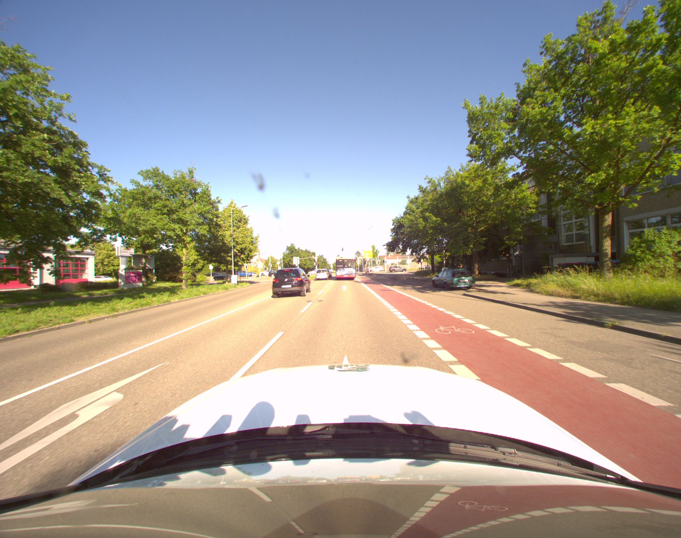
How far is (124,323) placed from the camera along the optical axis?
8.79 meters

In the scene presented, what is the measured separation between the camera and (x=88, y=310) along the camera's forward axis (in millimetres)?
10457

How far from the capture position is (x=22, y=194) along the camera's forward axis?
31.1 ft

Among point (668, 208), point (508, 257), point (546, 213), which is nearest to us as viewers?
point (668, 208)

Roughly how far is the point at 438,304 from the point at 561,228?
21.1m

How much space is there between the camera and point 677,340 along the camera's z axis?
5.08 m

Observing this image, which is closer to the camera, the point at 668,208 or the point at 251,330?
the point at 251,330

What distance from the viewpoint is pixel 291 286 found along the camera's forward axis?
540 inches

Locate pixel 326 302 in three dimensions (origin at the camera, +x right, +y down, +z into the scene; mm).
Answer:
(-865, 1571, 11677)

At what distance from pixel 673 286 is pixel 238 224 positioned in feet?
102

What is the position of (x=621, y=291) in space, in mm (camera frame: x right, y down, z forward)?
(10301, 897, 9505)

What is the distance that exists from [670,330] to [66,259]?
63.4ft

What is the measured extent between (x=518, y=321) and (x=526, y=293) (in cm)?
682

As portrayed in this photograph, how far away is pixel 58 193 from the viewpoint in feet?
27.5

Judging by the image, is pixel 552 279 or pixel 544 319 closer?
pixel 544 319

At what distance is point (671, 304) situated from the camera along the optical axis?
7542 millimetres

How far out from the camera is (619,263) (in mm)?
12765

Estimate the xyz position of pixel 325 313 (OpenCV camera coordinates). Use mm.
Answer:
(-701, 1565, 8858)

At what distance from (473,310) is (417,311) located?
2084 mm

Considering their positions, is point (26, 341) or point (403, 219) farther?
point (403, 219)

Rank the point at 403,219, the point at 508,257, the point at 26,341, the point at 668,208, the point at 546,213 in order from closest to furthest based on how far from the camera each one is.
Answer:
the point at 26,341 → the point at 668,208 → the point at 546,213 → the point at 508,257 → the point at 403,219

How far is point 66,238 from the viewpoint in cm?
975

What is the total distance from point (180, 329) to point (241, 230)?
2342cm
